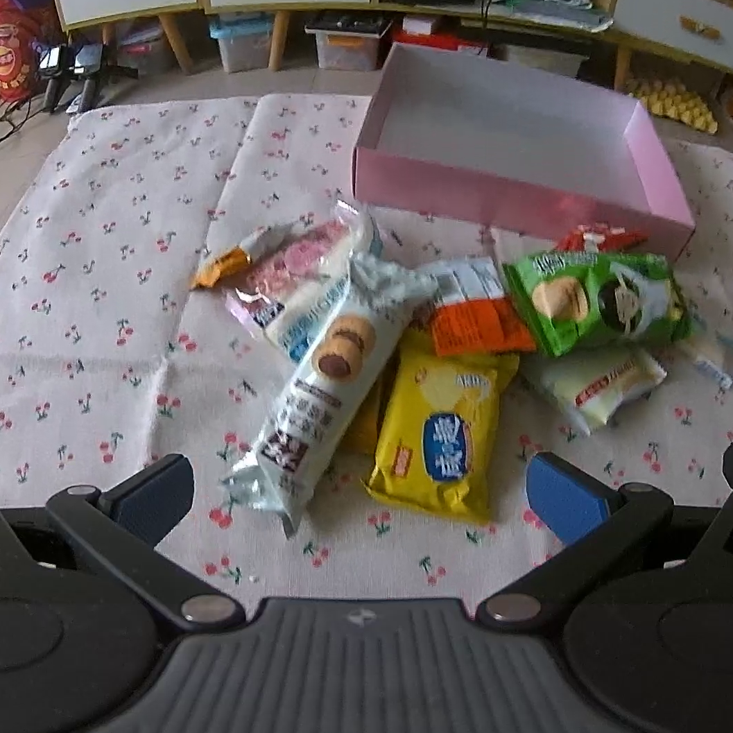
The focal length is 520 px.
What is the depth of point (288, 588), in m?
0.213
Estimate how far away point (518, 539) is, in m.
0.226
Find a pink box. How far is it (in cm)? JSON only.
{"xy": [477, 139], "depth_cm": 41.0}
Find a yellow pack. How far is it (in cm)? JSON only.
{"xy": [442, 409], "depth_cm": 24.0}
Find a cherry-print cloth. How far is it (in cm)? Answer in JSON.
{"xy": [100, 368], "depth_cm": 27.5}
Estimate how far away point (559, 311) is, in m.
0.249
